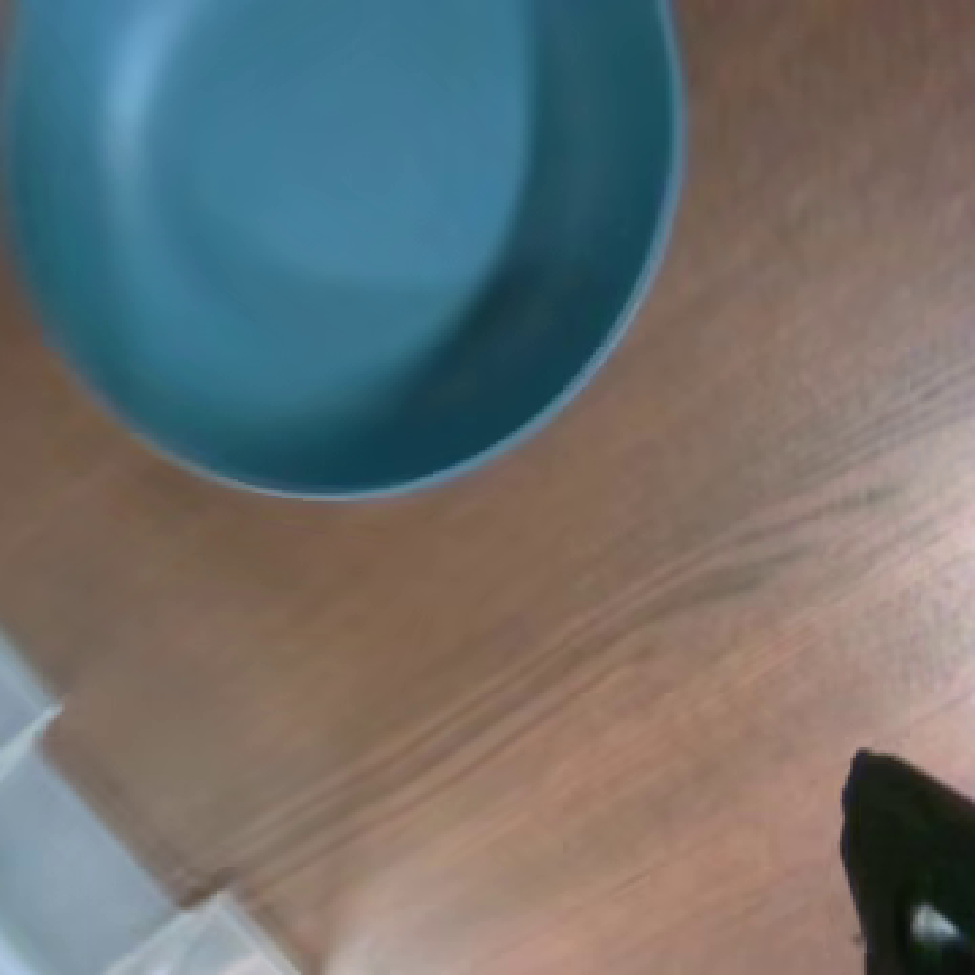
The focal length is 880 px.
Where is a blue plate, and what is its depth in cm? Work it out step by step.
Position in the image: (339, 190)
Opposite edges: (12, 249), (662, 249)
Span in pixels = 662 - 12 = 650 px
True span ≈ 20.9 cm
Distance from the camera = focal length · true span / span in pixels = 880 · 20.9 / 650 = 28.3 cm
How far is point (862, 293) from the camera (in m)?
0.273
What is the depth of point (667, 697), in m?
0.312
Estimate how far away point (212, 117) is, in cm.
29.9
